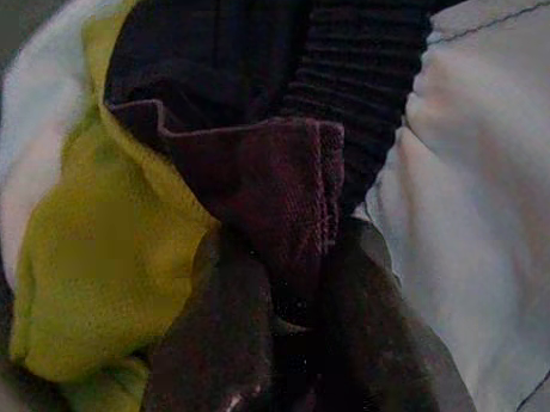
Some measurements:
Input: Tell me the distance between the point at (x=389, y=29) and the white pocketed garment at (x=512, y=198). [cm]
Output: Somewhere around 4.3 cm.
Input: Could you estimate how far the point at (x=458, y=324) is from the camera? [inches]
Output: Around 3.6 in.
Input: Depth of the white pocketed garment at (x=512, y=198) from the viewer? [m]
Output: Roughly 0.093 m from the viewpoint.
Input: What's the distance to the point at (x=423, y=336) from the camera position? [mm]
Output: The point at (x=423, y=336) sits about 64 mm away.
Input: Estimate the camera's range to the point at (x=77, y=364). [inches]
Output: About 4.6 in from the camera.
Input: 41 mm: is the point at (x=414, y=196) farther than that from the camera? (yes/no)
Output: yes
